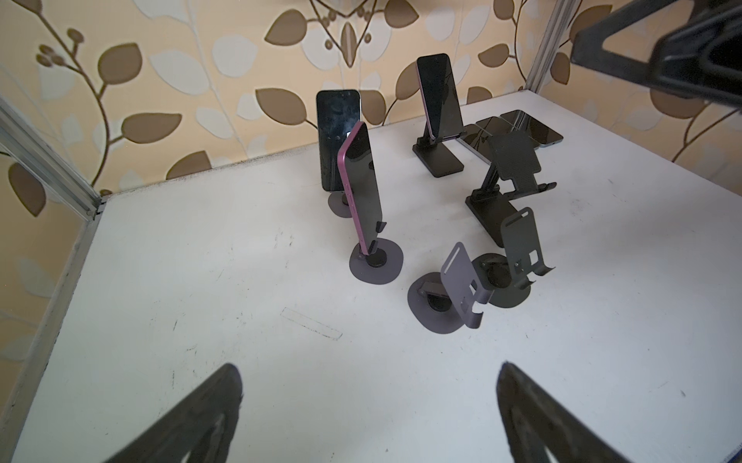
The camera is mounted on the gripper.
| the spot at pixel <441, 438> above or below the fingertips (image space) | below |
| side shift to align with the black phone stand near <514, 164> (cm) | right by 21.7 |
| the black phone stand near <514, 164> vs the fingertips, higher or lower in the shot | higher |
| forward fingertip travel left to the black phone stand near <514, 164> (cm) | 31.9 |
